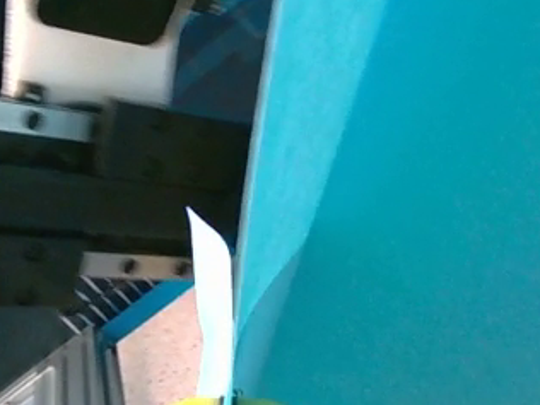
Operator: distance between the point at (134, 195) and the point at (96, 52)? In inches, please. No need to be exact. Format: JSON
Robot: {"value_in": 2}
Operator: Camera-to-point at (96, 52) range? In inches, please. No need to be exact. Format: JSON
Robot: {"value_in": 8}
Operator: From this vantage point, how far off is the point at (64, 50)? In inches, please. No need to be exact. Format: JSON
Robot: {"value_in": 8}
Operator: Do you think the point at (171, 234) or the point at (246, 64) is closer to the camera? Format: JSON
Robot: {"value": "point at (171, 234)"}
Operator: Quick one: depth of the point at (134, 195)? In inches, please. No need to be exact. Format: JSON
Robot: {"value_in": 8}
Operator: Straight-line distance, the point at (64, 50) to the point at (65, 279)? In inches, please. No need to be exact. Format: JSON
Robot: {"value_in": 3}
